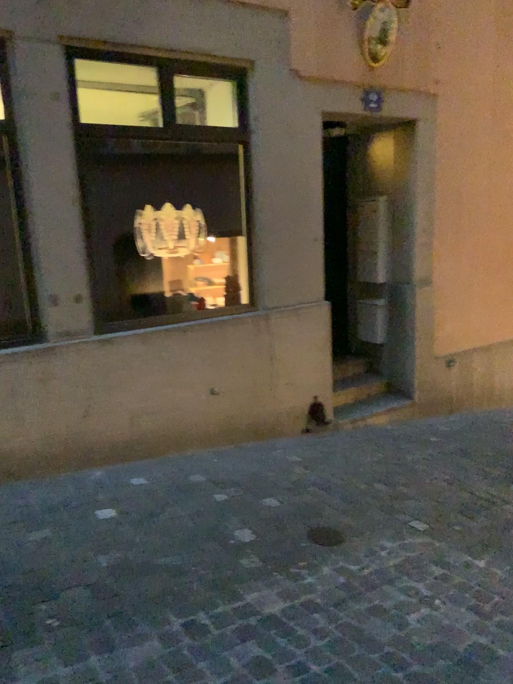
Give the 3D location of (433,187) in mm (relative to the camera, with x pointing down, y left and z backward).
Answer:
(-1276, -1535, -4887)

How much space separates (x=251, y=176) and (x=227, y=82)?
623 mm

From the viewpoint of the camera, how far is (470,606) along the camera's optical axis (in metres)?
2.32

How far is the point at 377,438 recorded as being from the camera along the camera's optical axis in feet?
14.6

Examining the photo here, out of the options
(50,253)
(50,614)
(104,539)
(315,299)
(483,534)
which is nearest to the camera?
(50,614)

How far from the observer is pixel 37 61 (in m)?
3.03

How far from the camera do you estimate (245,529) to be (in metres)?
2.88

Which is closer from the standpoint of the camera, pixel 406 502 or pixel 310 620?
pixel 310 620

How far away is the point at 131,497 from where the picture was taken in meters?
3.13

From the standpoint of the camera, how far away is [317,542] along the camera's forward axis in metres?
2.81

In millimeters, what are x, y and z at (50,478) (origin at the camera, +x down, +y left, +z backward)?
(840, 1196, -3301)

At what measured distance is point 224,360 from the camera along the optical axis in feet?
13.0

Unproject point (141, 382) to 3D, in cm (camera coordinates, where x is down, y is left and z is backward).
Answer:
(31, 73, -363)

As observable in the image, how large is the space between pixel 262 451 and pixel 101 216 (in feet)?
6.33

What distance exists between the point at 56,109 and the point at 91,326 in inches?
48.4

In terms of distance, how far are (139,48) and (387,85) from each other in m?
2.10

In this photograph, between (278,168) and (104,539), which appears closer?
(104,539)

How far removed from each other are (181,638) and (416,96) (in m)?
4.22

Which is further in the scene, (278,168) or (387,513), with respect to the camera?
(278,168)

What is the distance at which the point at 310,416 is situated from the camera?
446cm

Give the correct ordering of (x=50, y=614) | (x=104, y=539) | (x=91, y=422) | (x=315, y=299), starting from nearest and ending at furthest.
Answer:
(x=50, y=614) < (x=104, y=539) < (x=91, y=422) < (x=315, y=299)

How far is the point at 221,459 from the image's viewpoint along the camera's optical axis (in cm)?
383

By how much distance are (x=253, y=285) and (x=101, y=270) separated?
1.11 metres
